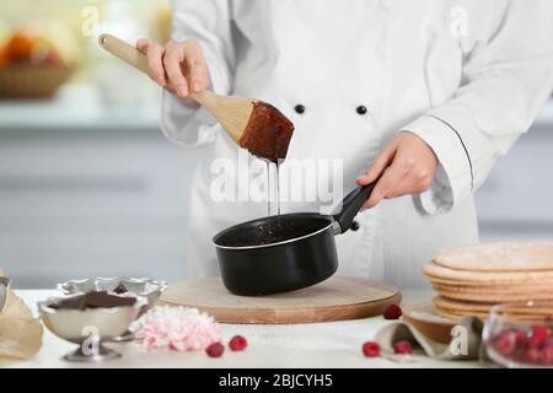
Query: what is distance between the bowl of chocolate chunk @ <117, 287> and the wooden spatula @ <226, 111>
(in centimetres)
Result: 32 cm
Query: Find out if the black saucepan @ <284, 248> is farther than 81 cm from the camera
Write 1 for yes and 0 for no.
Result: 1
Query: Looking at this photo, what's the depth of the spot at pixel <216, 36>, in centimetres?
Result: 247 cm
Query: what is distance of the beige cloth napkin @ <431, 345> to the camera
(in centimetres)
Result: 181 cm
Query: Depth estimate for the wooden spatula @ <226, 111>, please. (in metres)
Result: 2.13 m
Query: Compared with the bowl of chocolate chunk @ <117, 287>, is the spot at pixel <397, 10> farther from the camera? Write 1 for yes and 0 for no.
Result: 1
